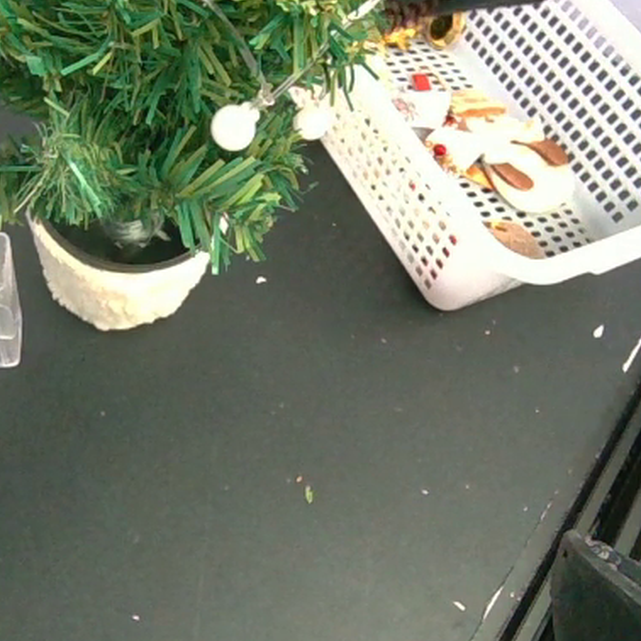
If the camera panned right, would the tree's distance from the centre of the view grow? Yes.
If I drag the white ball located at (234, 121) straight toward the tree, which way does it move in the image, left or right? Left.
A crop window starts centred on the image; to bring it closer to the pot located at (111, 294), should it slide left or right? Left.
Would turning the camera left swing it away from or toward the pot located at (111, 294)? Toward.
